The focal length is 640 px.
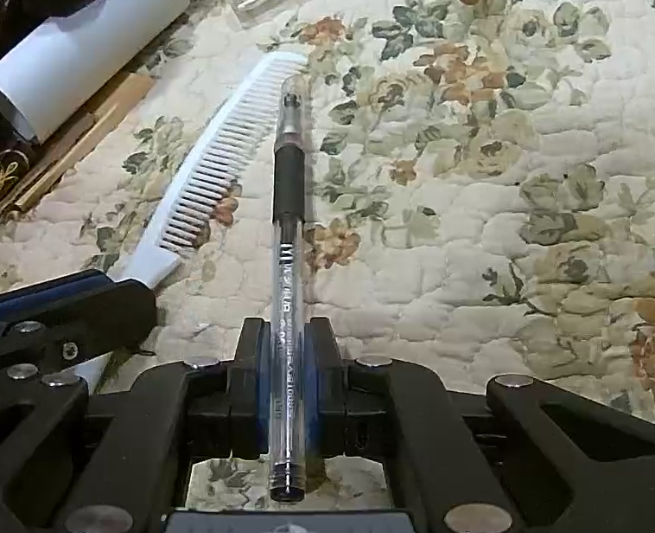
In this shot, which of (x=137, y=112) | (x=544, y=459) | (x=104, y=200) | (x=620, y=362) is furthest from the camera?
(x=137, y=112)

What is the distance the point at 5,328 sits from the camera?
156 millimetres

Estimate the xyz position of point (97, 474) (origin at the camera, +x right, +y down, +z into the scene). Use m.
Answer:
(-0.025, 0.024, 0.067)

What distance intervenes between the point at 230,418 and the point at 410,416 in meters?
0.028

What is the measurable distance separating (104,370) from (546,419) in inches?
5.82

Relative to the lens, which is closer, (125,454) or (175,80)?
(125,454)

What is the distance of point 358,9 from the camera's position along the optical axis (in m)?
0.251

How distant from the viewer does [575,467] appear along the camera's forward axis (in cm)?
6.7

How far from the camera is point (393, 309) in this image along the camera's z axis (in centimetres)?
17.6

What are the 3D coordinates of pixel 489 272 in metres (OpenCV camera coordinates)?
(0.044, 0.002, 0.171)

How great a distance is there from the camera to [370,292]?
0.181 metres

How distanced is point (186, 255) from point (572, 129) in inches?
5.11

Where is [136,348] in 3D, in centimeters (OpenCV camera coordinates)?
(-5.9, 2.6, 19.6)

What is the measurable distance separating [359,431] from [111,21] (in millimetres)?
231

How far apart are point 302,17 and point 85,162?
111 mm

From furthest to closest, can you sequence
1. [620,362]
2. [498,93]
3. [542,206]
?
[498,93] → [542,206] → [620,362]

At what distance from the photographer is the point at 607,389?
144 mm

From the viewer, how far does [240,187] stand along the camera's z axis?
0.219 m

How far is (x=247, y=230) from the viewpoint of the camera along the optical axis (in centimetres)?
20.8

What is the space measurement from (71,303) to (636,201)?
0.520 feet

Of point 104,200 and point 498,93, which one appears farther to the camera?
point 104,200

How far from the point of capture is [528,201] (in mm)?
178

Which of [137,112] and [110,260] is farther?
[137,112]
